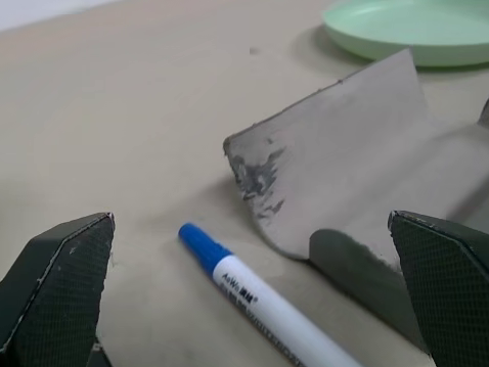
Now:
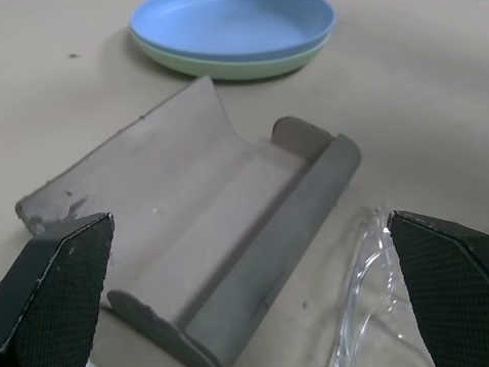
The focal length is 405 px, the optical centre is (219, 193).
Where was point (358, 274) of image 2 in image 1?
out of view
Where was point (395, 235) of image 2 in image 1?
on the gripper
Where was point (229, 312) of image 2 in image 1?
hidden
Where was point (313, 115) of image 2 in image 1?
out of view
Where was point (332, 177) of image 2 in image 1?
out of view
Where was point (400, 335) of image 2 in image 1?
out of view
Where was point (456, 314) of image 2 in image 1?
on the gripper
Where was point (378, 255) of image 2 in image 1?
out of view
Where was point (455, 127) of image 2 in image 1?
out of view
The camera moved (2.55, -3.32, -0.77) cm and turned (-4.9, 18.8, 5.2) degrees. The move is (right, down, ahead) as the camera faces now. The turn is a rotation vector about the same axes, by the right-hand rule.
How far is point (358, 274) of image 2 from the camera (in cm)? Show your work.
In image 1: out of view, so can't triangulate
Estimated depth ≈ 19.8 cm
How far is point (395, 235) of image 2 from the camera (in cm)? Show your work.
In image 1: it moves with the camera, so can't triangulate
Estimated depth ≈ 9.7 cm
